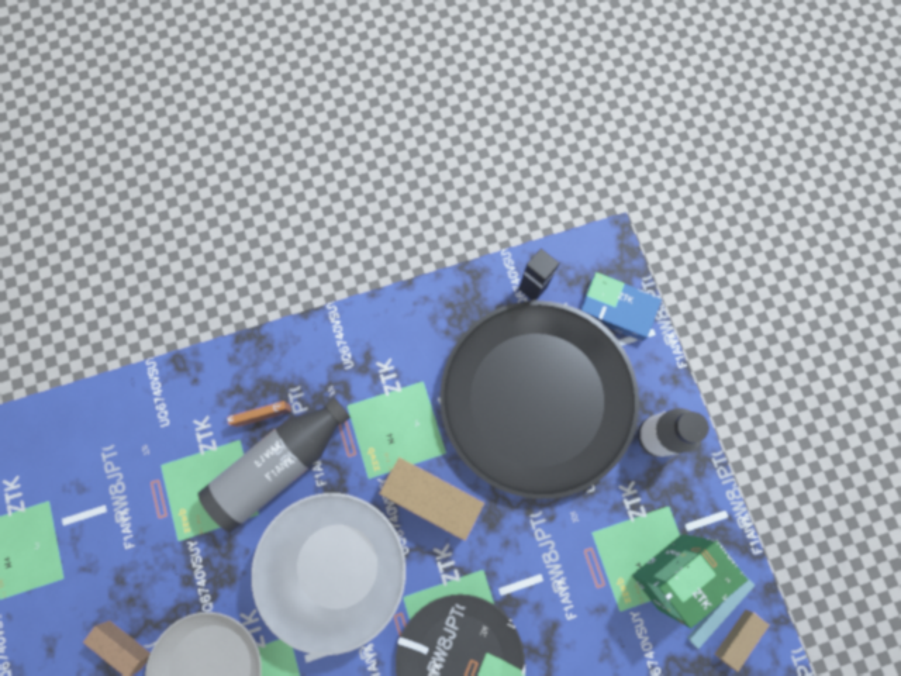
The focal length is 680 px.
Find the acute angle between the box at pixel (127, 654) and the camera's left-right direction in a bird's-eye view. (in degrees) 35
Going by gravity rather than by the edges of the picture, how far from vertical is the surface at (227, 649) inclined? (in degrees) 90
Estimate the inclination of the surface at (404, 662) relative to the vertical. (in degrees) 63
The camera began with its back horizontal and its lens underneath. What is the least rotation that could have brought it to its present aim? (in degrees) 13
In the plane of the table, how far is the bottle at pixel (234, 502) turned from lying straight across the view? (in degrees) 40
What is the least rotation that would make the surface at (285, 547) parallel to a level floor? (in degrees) 49
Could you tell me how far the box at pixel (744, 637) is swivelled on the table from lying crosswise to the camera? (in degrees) 50
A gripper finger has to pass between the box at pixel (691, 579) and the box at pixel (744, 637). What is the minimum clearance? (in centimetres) 5.5
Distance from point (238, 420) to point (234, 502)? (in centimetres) 9.0
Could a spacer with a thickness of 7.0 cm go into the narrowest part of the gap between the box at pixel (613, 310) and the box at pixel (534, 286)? No.
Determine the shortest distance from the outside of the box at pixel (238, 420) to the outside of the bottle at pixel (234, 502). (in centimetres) 1.1
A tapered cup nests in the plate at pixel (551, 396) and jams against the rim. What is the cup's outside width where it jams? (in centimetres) 21.2
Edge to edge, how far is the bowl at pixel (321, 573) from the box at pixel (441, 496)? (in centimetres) 1.4
